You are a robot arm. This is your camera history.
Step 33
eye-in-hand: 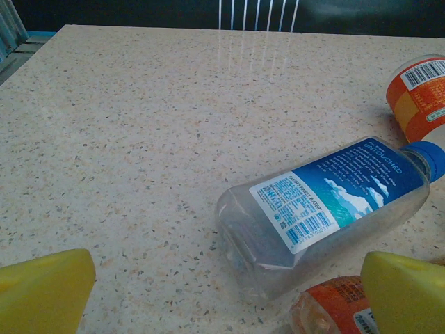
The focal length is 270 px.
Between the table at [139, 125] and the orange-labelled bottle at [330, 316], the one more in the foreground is the orange-labelled bottle.
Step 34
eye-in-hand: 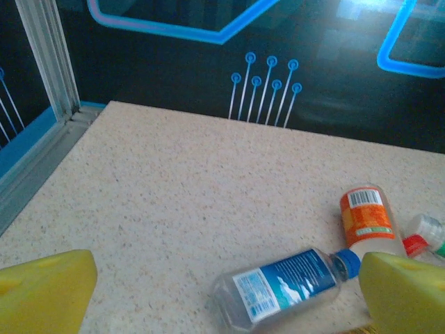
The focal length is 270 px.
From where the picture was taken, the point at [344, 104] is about forty-nine centimetres away.
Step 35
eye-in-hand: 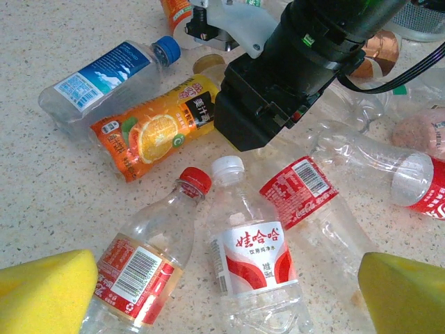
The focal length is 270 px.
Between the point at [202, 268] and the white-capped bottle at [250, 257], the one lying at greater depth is the point at [202, 268].
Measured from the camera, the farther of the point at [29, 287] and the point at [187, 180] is the point at [187, 180].
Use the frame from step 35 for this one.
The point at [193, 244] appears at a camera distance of twenty-six centimetres.
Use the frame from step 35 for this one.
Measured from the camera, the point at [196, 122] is twenty-seven centimetres away.
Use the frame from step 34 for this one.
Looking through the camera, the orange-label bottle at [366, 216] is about thirty-two centimetres away.
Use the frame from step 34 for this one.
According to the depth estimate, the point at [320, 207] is thirty-nine centimetres from the camera.
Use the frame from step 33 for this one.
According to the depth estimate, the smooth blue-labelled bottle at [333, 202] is fourteen centimetres from the camera.
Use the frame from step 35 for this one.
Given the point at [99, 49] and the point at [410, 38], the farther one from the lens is the point at [410, 38].
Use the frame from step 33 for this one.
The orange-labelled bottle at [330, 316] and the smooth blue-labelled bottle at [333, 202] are six centimetres apart.
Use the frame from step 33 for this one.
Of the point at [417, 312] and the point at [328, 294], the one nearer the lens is the point at [417, 312].
